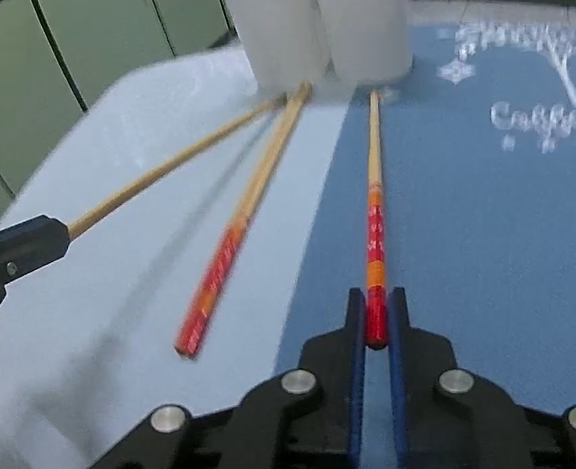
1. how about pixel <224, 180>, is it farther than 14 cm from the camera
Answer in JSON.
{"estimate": true}
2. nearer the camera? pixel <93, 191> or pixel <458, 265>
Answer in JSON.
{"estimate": "pixel <458, 265>"}
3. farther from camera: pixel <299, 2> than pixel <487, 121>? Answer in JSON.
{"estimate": true}
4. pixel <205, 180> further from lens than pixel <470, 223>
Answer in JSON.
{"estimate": true}
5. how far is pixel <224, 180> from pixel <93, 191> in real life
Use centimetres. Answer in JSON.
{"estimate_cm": 13.5}
